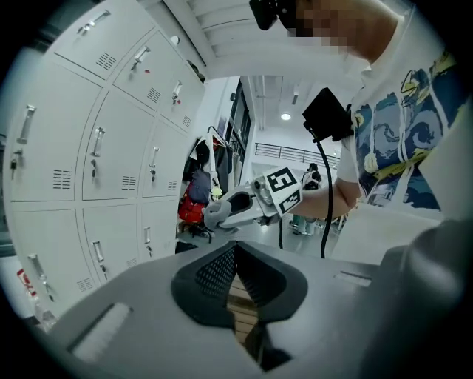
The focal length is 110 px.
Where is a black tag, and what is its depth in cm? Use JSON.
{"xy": [281, 179], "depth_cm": 23.1}
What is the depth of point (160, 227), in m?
0.586
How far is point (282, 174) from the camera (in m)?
0.236
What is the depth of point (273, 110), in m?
4.011
